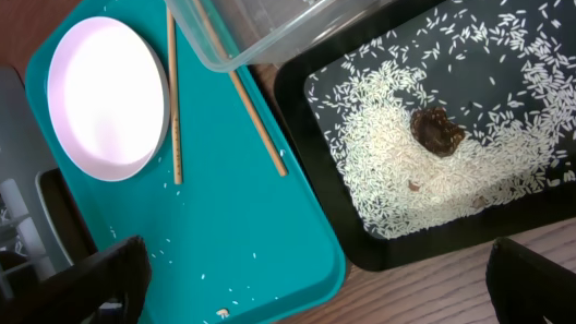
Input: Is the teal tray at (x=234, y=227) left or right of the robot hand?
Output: left
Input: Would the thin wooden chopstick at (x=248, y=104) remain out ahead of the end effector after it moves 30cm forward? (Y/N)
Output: N
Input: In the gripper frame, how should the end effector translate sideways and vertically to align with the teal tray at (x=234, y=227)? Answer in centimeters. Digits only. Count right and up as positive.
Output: [-9.0, -18.3]
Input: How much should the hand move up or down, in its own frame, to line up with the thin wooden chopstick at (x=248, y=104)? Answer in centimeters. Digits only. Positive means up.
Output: -5.5
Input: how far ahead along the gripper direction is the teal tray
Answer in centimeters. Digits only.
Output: 22.5
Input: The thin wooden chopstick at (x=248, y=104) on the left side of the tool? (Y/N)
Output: Y
